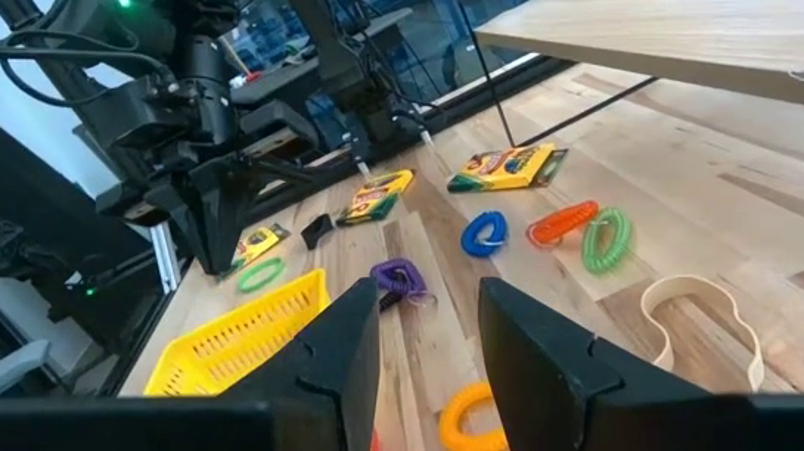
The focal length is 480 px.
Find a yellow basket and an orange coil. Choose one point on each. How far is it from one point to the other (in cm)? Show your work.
Yellow basket: pixel (207, 360), depth ≈ 40.5 cm
Orange coil: pixel (548, 232), depth ≈ 38.0 cm
Difference across the image ≈ 30.3 cm
Depth difference = 40.5 - 38.0 = 2.5 cm
Straight-line distance = sqrt(difference across the image^2 + depth difference^2) = sqrt(30.3^2 + 2.5^2) = 30.4 cm
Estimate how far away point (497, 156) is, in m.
0.533
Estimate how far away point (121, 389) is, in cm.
49.5
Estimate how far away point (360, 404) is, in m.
0.075
